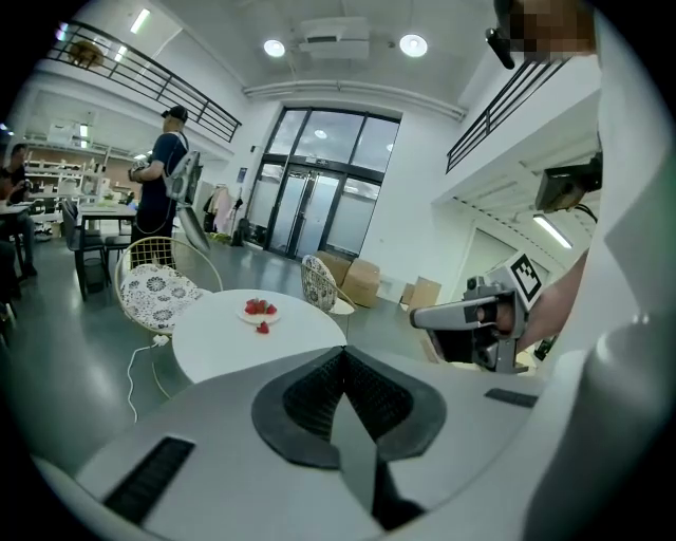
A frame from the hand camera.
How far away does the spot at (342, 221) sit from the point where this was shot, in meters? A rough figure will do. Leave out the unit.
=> 3.8
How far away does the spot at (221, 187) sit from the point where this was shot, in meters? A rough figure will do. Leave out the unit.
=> 3.4
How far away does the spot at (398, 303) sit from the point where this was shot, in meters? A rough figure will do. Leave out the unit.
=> 3.5
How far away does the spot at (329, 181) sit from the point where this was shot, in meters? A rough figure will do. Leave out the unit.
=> 3.7
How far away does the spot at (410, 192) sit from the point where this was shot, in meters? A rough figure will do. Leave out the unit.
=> 3.1
